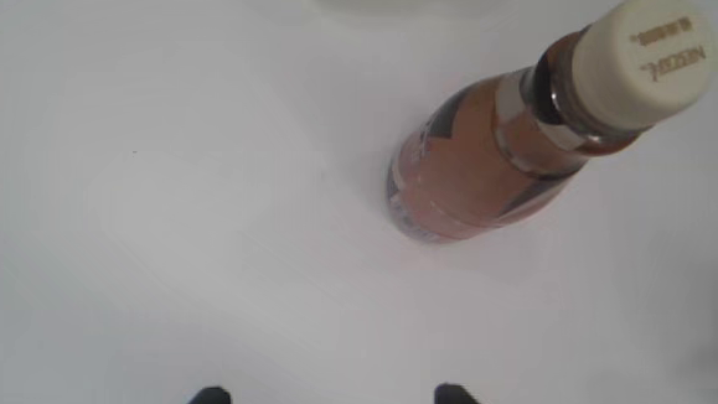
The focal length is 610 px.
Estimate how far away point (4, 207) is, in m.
0.269
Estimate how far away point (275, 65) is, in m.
0.298
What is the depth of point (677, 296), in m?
0.328
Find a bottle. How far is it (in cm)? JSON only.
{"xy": [501, 148], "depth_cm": 20.0}
